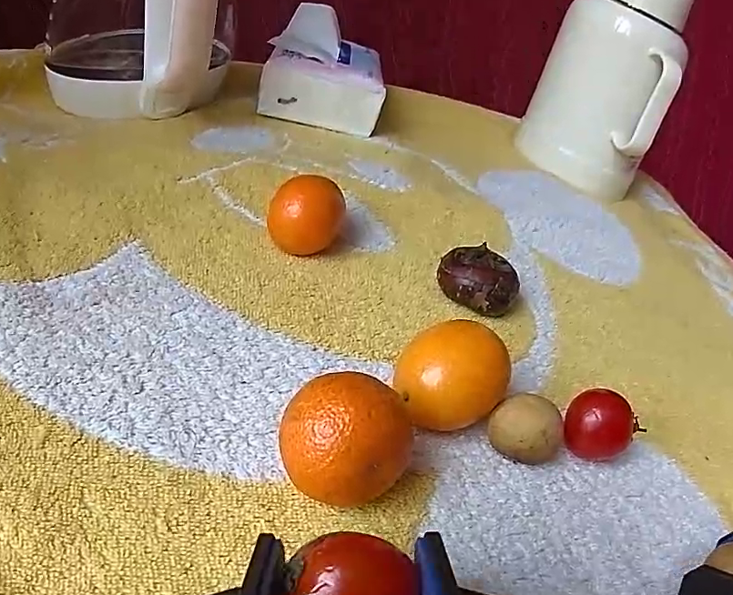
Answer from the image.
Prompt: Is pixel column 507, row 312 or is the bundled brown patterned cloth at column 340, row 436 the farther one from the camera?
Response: No bundled brown patterned cloth in this image.

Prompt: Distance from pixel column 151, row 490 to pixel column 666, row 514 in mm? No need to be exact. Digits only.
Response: 195

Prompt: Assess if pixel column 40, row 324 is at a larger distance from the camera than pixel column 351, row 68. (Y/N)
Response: N.

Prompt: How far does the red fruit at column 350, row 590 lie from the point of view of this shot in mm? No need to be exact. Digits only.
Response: 96

